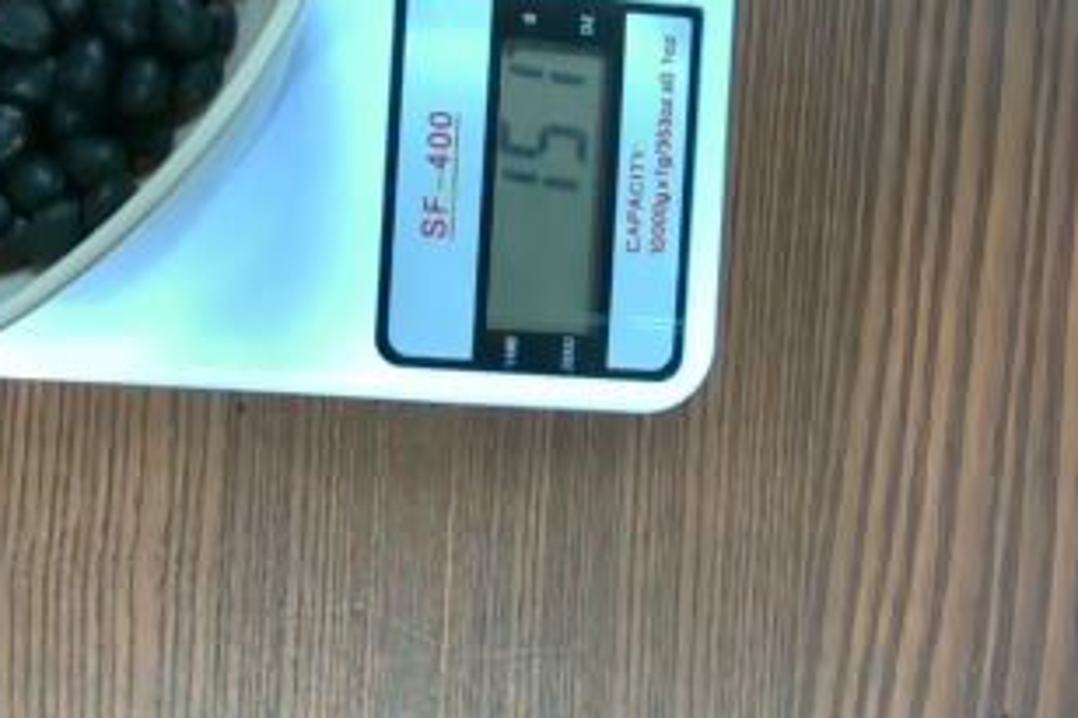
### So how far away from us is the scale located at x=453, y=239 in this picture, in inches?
7.9 in

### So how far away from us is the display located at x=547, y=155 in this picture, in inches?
7.9 in

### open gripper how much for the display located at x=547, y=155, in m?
0.020 m

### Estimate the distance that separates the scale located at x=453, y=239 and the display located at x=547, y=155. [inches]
0.9 in

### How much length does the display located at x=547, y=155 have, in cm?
5.0 cm

